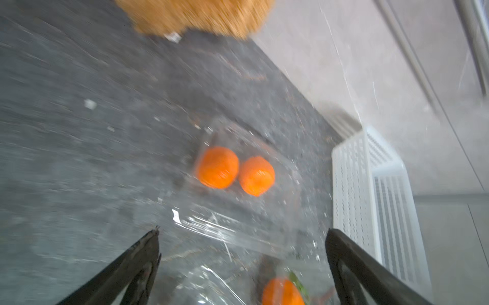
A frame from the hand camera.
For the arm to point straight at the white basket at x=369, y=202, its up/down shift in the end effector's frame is 16.2 cm down.
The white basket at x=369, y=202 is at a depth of 34.2 cm.
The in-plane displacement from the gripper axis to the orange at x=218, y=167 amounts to 3.3 cm left and 3.4 cm down.
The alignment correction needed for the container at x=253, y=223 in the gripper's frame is 1.7 cm right and 15.0 cm down.
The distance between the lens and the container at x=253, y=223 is 28.8 cm.
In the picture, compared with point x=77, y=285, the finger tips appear higher.
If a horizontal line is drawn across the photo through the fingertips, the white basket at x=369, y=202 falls above it.
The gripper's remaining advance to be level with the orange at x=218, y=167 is 12.1 cm.
